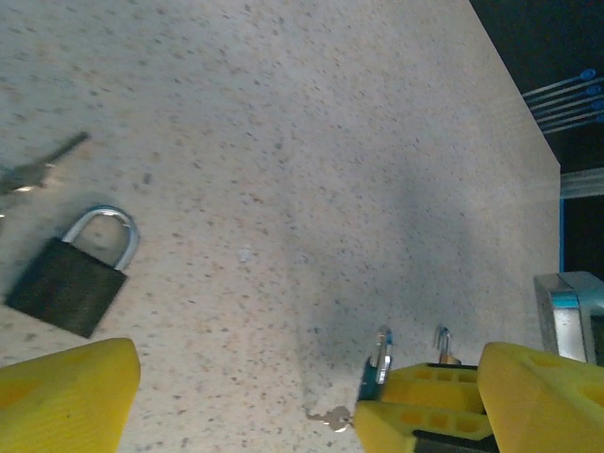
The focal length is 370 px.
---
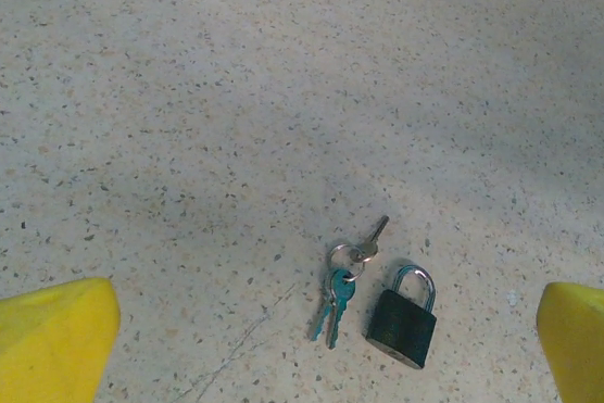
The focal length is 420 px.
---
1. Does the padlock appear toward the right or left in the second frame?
Right
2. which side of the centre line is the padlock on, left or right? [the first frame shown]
Left
